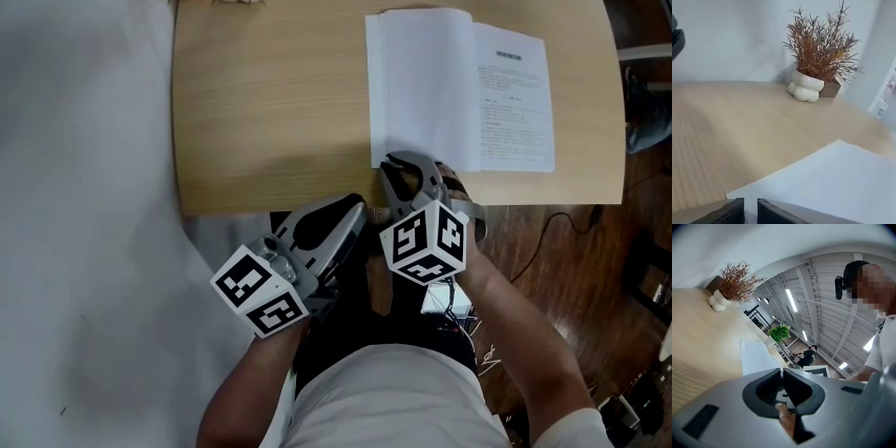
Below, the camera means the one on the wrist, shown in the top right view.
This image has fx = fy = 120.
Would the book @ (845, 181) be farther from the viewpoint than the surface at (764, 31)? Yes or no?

no

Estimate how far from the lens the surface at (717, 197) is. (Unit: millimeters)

The depth is 88 millimeters.

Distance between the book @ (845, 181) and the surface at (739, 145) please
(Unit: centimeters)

Somewhere around 15.8 centimeters.

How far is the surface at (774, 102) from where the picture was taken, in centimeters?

About 34.0 centimeters.

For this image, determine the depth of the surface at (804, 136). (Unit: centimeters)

The depth is 24.0 centimeters.

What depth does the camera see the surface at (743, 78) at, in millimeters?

Maybe 450 millimeters.

